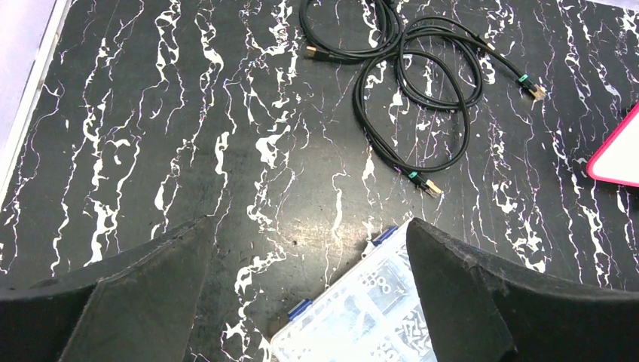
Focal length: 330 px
In the depth comparison of pixel [567, 89] and pixel [466, 346], the closer one is pixel [466, 346].
The depth of pixel [158, 313] is 10 centimeters.
By my estimate, pixel [315, 171] is 39 centimeters from the camera.
